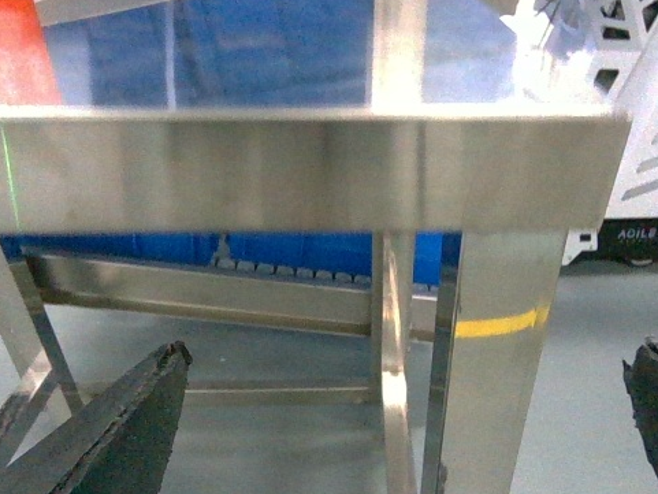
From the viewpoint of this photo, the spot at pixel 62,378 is 94.0 centimetres away.
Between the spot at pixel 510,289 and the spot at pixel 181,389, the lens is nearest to the spot at pixel 181,389.
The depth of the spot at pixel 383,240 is 81.7 centimetres.
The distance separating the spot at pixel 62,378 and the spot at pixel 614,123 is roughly 97.7 centimetres.
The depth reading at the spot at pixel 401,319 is 84.1 centimetres.
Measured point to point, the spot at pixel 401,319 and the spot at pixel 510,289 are 64.3 centimetres apart.
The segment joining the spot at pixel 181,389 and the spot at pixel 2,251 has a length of 81.6 centimetres.
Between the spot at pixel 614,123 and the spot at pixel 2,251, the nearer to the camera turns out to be the spot at pixel 614,123.
